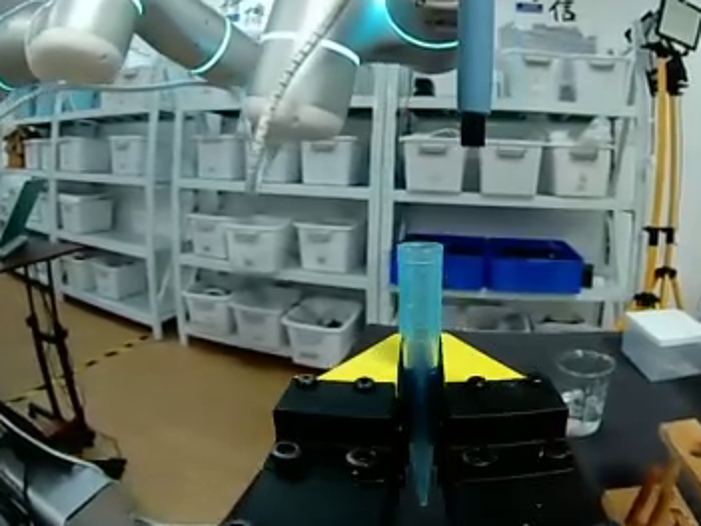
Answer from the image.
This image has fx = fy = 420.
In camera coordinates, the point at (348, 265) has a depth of 2.0 m.
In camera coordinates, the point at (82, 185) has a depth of 2.9 m.
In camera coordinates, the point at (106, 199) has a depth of 2.8 m.
